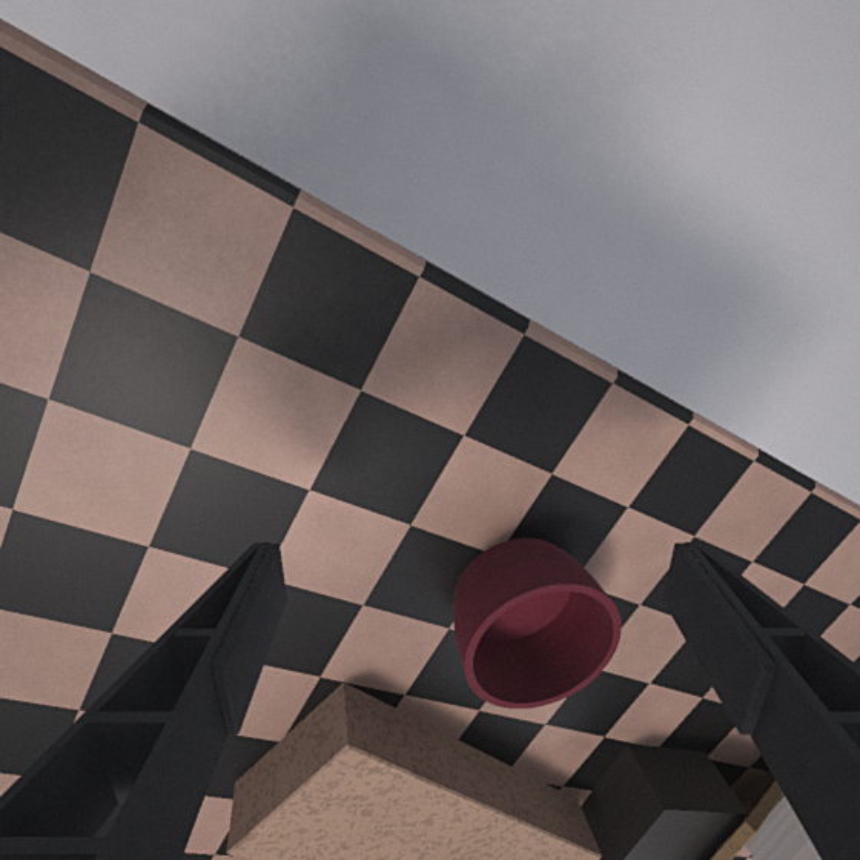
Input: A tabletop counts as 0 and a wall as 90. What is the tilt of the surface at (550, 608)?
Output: 1°
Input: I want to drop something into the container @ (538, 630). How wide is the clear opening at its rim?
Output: 5.0 centimetres
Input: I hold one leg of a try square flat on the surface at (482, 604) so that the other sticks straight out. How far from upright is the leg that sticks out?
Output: 89°
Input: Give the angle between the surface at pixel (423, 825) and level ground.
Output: 0°
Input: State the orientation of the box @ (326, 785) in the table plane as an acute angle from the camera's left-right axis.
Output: 45°
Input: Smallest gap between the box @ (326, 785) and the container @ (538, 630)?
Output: 4.3 centimetres
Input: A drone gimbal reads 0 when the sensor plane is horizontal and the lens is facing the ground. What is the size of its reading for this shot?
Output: 27°
